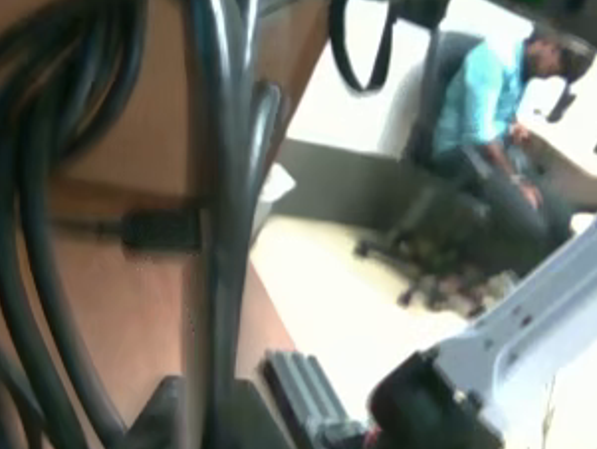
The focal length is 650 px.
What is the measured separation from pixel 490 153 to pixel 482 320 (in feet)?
8.06

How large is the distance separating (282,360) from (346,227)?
2707 millimetres

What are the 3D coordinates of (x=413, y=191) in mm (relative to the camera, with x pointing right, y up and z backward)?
(566, 170, -3342)

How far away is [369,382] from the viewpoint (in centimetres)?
238.6

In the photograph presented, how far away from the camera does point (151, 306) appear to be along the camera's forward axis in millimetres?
700

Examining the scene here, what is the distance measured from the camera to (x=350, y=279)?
2.97 metres

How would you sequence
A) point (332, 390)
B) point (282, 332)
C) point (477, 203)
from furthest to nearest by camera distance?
point (477, 203), point (282, 332), point (332, 390)

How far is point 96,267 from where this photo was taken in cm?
72.1

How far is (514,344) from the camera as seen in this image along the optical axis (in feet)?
1.54

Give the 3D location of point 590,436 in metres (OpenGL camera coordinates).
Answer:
(0.918, -0.670, -2.215)

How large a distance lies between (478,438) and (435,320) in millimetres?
2543

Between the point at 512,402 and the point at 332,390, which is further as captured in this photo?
the point at 332,390

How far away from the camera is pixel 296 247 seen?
3.04 metres

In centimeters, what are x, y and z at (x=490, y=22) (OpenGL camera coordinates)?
(79.7, 84.8, -276.6)

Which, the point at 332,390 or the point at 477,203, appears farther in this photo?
the point at 477,203

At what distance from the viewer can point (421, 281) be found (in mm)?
3180

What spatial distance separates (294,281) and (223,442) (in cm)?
270.0

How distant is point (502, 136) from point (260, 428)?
2.94 meters

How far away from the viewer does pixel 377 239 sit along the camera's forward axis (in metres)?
3.41

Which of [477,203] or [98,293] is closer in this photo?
[98,293]

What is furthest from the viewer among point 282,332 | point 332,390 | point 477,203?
point 477,203

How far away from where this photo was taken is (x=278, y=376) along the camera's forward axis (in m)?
0.66

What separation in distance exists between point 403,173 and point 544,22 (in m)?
3.05
